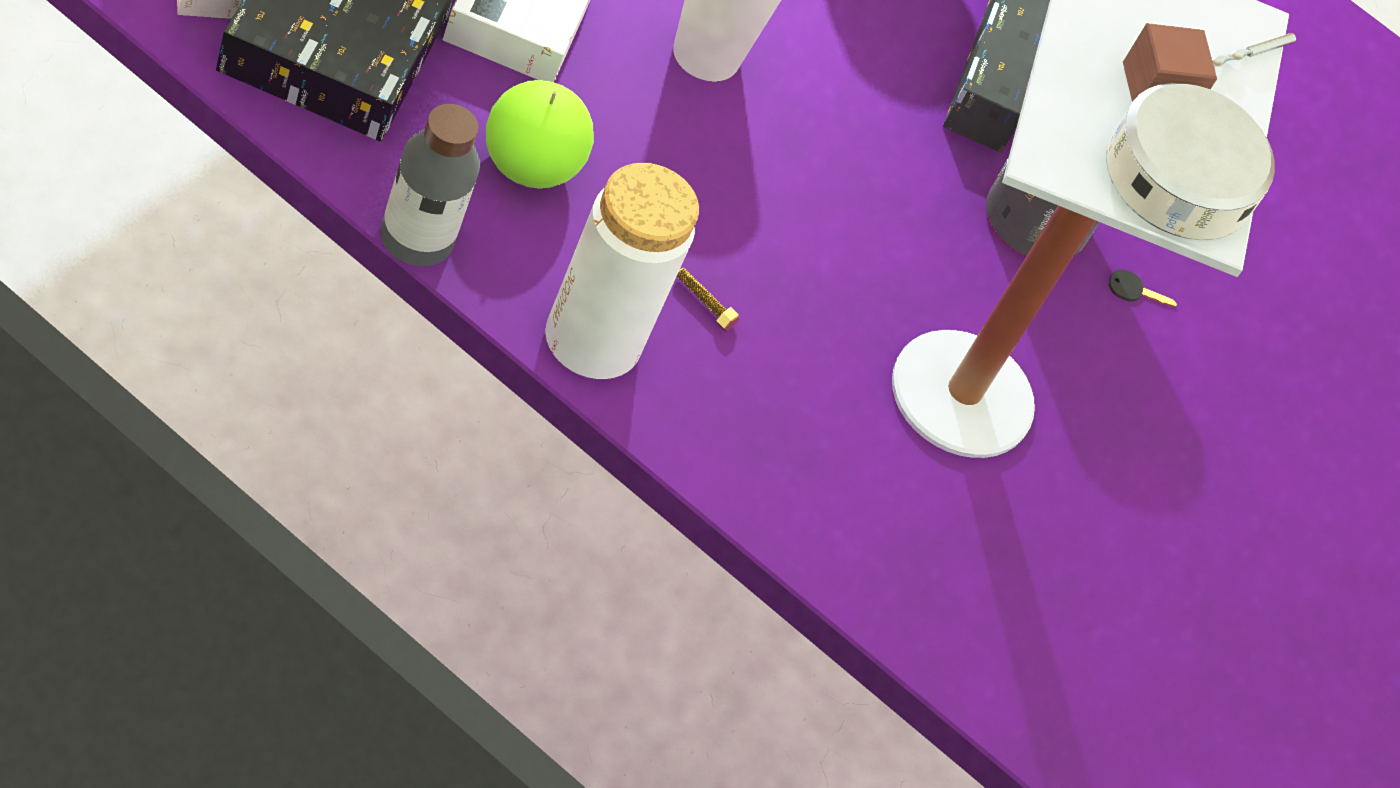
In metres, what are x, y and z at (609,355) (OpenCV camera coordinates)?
(-0.055, -0.023, 1.662)

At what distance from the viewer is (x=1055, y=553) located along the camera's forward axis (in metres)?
1.712

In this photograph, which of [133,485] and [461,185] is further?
[461,185]

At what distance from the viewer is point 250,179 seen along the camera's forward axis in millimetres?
2596

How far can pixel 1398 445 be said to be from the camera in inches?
72.50

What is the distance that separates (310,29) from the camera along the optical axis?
1.731 meters

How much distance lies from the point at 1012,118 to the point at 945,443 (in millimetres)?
262

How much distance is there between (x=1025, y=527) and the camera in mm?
1717

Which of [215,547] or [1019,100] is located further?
[1019,100]

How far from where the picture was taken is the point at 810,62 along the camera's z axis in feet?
6.198

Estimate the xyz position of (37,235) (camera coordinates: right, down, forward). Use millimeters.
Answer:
(-599, -143, 2495)

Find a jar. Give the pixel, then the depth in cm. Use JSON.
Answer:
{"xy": [622, 270], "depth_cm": 159.5}

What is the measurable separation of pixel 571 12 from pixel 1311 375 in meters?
0.552

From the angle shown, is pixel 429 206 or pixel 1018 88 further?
pixel 1018 88

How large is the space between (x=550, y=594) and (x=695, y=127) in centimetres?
71.3

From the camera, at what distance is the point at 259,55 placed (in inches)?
67.64

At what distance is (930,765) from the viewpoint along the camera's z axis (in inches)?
96.14

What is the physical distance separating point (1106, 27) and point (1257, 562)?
400 mm
